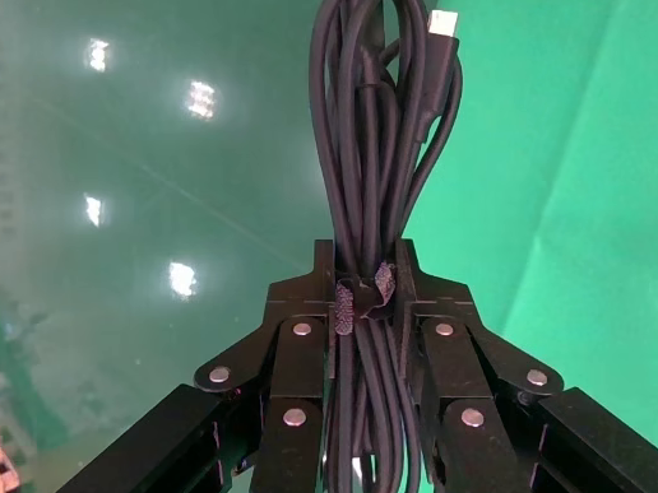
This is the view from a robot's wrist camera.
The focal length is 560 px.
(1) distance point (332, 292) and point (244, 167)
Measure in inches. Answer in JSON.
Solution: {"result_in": 15.5}
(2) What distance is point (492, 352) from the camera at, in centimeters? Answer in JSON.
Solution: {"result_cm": 11.7}
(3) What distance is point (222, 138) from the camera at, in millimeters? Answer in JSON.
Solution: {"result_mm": 528}
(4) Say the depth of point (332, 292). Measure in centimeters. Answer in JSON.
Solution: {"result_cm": 14.2}
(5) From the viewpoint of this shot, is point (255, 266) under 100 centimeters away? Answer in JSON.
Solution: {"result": true}
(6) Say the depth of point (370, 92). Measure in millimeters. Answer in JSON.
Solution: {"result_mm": 147}
